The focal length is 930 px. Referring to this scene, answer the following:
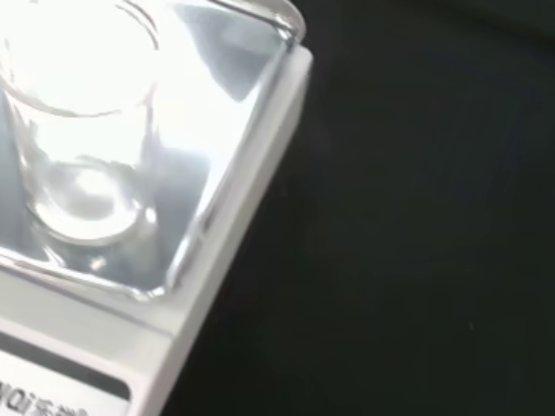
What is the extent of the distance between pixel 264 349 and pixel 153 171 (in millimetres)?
98

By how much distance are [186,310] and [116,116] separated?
0.087 metres

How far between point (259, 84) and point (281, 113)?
0.85 inches

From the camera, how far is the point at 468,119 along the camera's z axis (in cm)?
48.8

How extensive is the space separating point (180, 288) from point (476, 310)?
15.3 centimetres

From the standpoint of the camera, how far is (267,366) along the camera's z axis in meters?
0.400

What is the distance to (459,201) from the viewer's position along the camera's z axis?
0.460m

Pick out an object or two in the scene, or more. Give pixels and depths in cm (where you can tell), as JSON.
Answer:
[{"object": "beaker", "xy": [80, 119]}, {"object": "black cloth", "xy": [508, 285], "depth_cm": 43.9}]

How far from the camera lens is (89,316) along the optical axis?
1.110 ft

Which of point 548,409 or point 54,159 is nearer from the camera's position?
point 54,159

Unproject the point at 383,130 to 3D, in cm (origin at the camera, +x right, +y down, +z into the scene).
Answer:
(5.3, -3.9, 47.7)

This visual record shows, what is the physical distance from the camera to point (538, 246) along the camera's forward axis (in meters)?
0.453

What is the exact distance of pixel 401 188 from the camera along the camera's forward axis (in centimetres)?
45.9

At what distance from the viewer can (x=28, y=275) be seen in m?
0.340

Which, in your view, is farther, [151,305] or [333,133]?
[333,133]

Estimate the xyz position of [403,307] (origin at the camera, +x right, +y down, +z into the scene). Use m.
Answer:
(0.057, 0.045, 0.425)

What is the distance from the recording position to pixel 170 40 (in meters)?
0.391

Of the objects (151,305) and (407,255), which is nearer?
(151,305)
